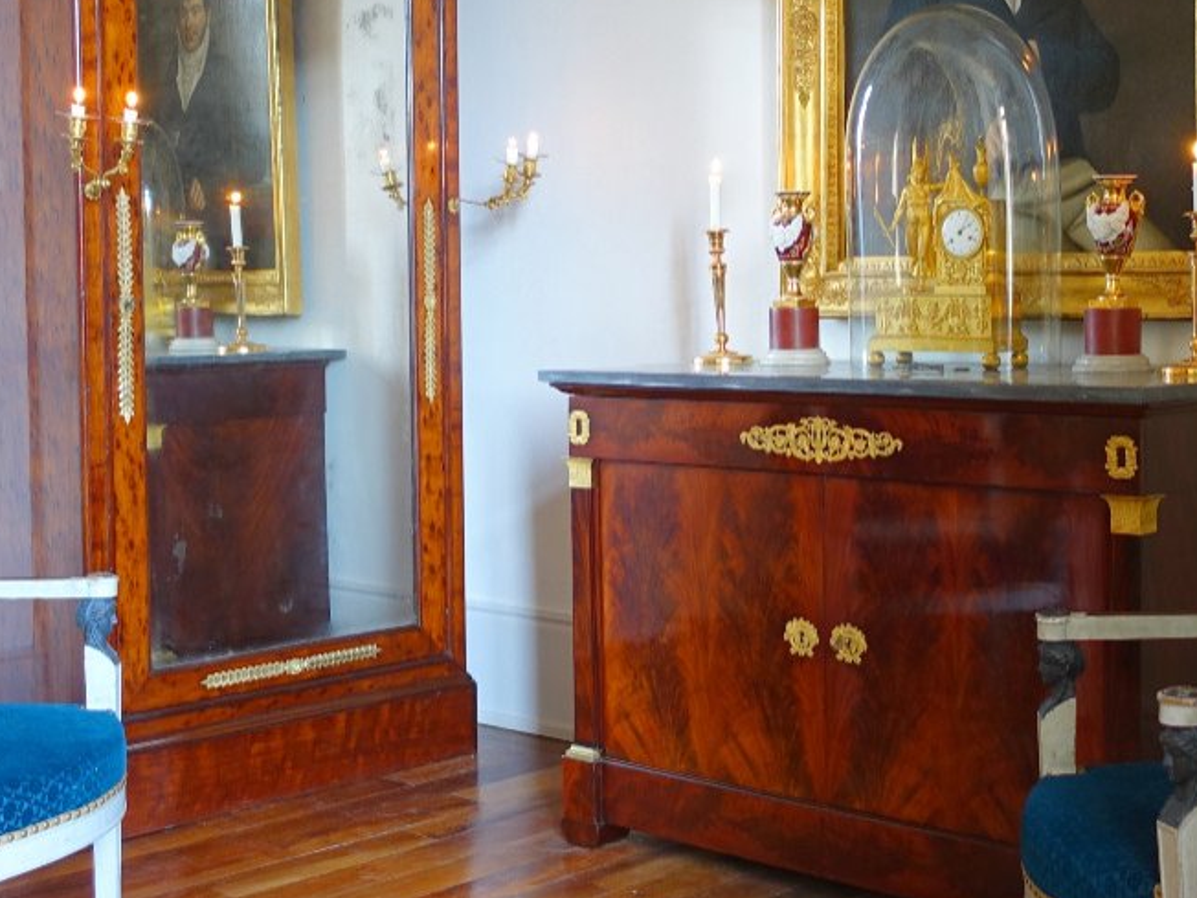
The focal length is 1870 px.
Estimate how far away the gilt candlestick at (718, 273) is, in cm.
402.0
